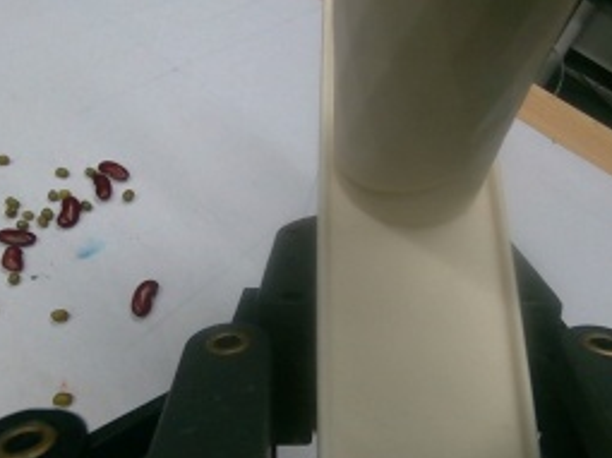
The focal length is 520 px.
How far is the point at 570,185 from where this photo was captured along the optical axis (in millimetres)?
318

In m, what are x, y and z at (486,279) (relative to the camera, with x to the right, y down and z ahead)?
(0.028, 0.008, 0.079)

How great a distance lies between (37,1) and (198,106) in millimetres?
128

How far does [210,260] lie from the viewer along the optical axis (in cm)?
23.2

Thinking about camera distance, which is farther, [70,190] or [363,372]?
[70,190]

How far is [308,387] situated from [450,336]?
2.2cm

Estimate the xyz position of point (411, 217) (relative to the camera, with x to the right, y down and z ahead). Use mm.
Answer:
(18, -2, 85)

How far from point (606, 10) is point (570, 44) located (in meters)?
0.127

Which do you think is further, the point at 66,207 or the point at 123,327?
the point at 66,207

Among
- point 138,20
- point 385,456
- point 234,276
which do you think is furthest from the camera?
point 138,20

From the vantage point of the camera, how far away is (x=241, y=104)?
0.306 m

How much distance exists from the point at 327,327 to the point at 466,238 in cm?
2.7

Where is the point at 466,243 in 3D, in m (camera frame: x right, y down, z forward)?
(0.026, 0.002, 0.083)

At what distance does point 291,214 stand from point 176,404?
0.651ft

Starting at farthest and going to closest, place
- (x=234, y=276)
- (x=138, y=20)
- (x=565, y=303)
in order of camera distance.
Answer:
(x=138, y=20)
(x=565, y=303)
(x=234, y=276)

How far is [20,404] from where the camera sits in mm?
180

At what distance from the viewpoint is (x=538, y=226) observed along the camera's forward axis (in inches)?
11.33

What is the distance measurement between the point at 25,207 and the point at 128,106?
0.081 metres

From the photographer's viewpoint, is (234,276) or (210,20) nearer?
(234,276)

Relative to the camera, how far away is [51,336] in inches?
7.76

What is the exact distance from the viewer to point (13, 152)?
25.1cm

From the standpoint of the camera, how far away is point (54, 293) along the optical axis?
20.8 cm

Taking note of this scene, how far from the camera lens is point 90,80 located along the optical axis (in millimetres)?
293
